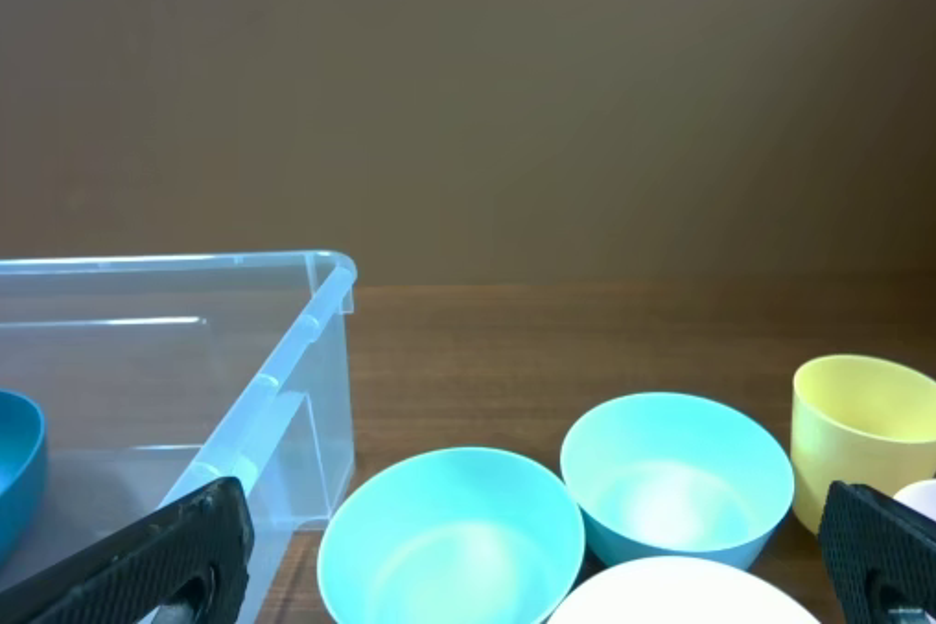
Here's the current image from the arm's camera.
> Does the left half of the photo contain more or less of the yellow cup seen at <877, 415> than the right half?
less
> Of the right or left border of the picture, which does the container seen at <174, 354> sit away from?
right
